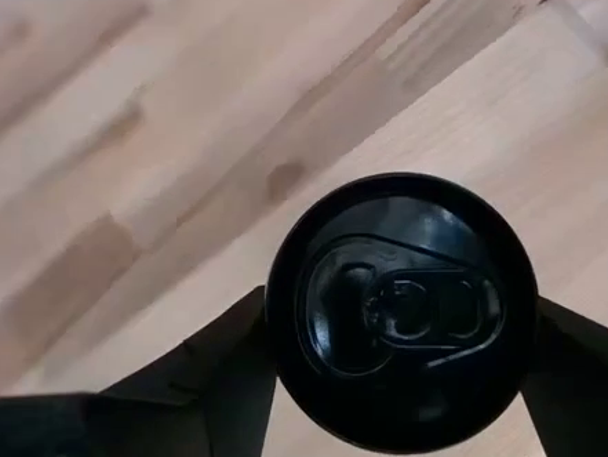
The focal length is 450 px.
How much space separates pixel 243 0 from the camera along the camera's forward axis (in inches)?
13.15

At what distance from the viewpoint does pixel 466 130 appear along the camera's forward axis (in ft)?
0.854

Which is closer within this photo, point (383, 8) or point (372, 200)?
point (372, 200)

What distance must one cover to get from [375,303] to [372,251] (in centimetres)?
1.1

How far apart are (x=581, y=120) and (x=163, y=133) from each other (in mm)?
276

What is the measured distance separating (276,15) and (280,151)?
103mm

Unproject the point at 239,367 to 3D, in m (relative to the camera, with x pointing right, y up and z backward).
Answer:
(-0.010, -0.023, -0.074)

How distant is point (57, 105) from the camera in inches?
13.08

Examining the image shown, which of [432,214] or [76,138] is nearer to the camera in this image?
[432,214]

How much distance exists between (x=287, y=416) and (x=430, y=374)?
17.7 centimetres

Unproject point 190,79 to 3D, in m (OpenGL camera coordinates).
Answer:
(-0.079, 0.106, -0.328)

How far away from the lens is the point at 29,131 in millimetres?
331

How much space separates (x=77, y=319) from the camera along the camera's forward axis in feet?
1.013

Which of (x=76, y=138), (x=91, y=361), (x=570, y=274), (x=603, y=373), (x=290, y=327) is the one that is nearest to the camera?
(x=603, y=373)

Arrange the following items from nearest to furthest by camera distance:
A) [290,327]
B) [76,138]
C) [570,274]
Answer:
[290,327], [570,274], [76,138]

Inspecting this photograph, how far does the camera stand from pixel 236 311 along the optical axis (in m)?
0.089

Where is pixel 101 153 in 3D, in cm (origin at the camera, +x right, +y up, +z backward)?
(-13.7, 5.1, -32.4)

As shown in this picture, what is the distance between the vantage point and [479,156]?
0.258 metres

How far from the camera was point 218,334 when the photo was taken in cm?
7.8

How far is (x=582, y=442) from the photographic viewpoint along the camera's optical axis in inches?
2.71

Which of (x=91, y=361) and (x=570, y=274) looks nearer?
(x=570, y=274)
